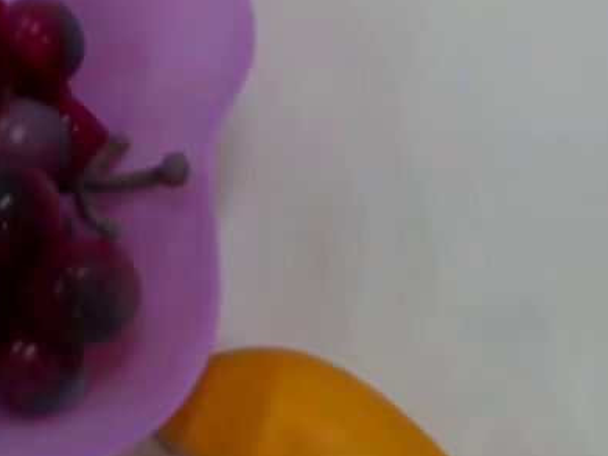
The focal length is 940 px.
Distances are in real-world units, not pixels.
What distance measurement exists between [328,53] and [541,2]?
0.198 feet

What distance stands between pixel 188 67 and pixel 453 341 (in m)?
0.087

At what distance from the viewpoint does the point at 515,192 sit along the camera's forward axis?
0.235 m

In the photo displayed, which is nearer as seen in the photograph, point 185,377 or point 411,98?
point 185,377

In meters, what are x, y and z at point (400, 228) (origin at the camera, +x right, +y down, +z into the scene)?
(0.023, 0.000, 0.226)

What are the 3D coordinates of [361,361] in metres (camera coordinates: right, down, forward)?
(0.013, 0.030, 0.213)

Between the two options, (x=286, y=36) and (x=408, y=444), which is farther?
(x=286, y=36)

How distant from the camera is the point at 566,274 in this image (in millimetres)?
229

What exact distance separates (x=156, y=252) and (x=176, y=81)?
0.039 metres

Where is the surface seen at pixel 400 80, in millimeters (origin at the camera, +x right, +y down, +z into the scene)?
(24, -37, 240)

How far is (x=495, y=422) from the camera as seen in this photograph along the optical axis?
214mm

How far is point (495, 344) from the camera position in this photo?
0.722ft

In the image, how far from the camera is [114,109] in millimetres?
198

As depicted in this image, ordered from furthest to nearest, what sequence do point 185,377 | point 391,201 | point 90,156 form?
1. point 391,201
2. point 90,156
3. point 185,377

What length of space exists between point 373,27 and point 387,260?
6.3cm

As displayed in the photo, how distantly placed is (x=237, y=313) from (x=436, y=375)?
0.155ft

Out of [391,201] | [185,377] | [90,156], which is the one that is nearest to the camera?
[185,377]

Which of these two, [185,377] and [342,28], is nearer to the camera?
[185,377]

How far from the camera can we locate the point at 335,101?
235mm

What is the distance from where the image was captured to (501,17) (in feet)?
0.826

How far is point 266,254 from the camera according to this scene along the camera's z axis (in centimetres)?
21.8

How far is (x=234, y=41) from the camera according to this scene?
186 millimetres

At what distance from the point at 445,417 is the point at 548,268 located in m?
0.045
